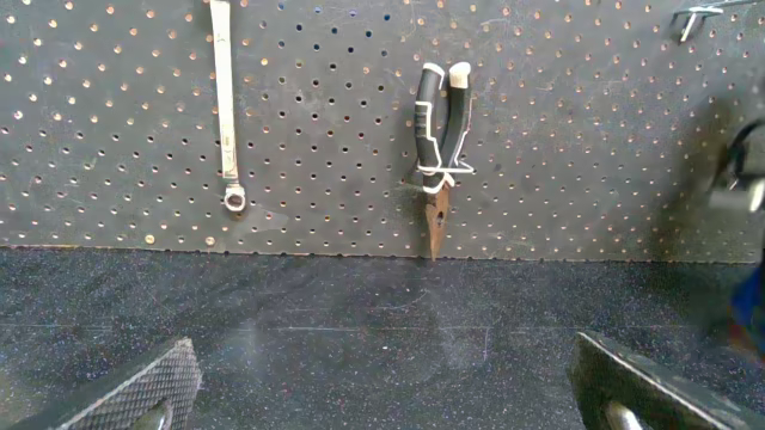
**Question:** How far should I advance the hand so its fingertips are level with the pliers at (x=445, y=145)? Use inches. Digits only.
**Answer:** 10.1

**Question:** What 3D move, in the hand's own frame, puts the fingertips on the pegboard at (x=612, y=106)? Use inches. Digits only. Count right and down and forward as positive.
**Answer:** 7.4, -0.4, 11.1

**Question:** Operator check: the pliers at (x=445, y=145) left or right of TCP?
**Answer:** right

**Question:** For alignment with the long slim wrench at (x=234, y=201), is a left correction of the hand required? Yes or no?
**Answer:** yes

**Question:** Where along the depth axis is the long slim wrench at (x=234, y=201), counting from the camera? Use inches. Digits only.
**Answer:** 13.2

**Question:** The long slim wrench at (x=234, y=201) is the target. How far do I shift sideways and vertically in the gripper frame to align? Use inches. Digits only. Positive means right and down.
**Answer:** -5.4, 2.5

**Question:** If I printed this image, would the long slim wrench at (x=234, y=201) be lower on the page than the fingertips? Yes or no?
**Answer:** no

